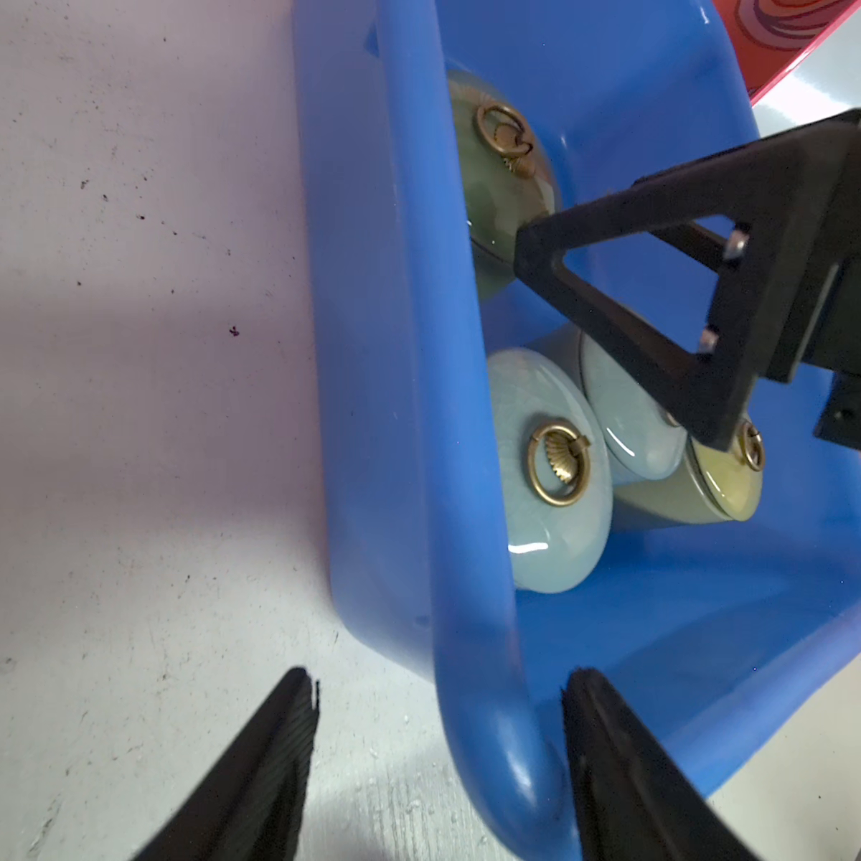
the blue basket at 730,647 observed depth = 0.176m.
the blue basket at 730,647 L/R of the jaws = Right.
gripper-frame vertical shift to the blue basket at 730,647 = Down 0.060m.
